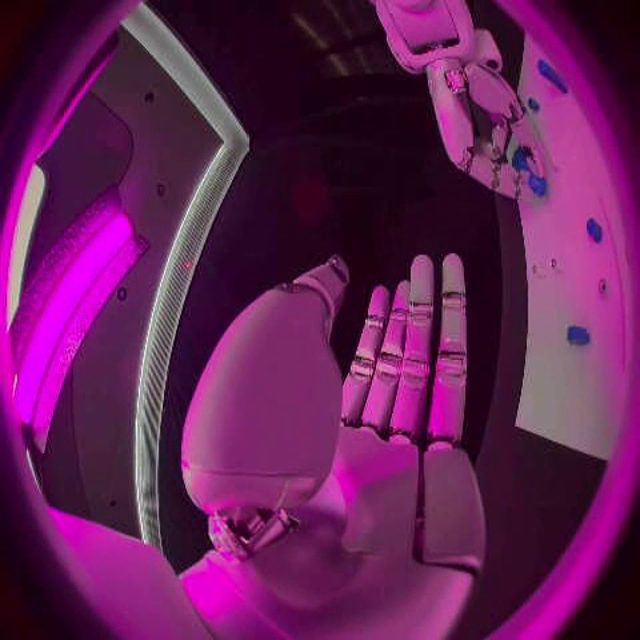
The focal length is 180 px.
Question: please estimate depth for the surface at <175, 311>
Give it in inches.
Answer: approx. 33.7 inches

Question: What's the as-the-crow-flies distance from the surface at <164, 247> to the surface at <244, 150> (inches)?
Answer: approx. 33.5 inches

Question: Camera-to-surface at <240, 144> range (inches)?
Answer: approx. 42.6 inches

Question: I want to know how far the surface at <207, 207> is from the camera. Give it in inches.
Answer: approx. 38.0 inches

